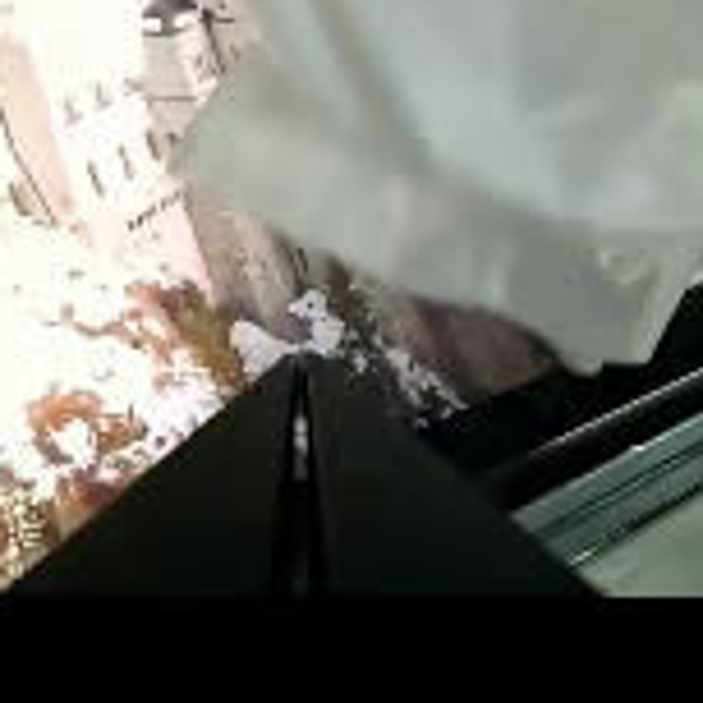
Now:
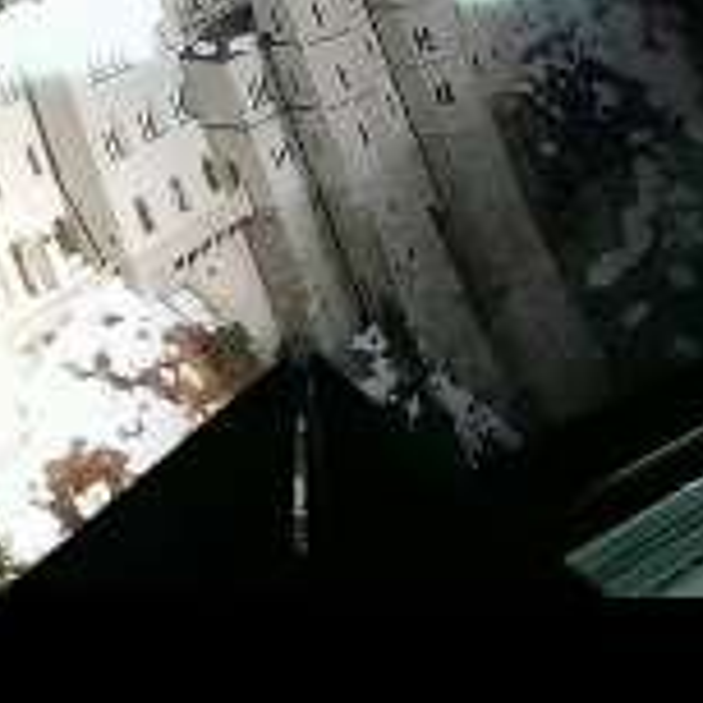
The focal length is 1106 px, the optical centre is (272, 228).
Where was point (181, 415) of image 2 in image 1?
[148, 363]
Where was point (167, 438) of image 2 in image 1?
[139, 384]
